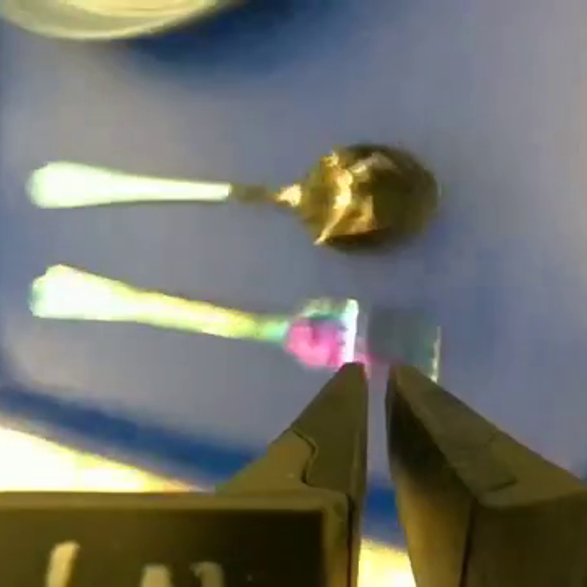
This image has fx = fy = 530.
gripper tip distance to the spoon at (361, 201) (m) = 0.092
